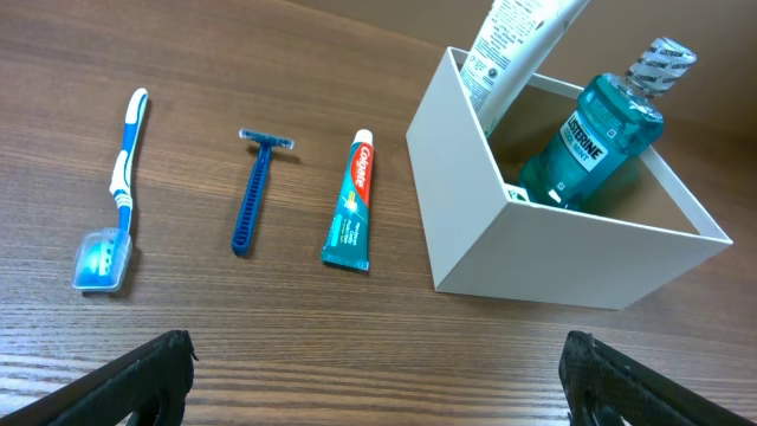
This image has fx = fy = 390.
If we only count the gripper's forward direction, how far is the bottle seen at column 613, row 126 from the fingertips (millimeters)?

236 mm more.

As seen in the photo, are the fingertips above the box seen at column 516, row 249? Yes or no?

No.

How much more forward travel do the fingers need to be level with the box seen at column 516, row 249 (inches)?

Roughly 5.6 in ahead of the tips.

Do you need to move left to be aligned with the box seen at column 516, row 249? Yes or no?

no

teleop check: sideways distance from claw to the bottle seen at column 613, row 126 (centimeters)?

18.8 cm to the right, approximately.

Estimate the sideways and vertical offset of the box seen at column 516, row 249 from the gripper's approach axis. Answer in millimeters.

It's 89 mm to the right and 58 mm down.

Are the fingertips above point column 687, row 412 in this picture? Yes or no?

Yes.

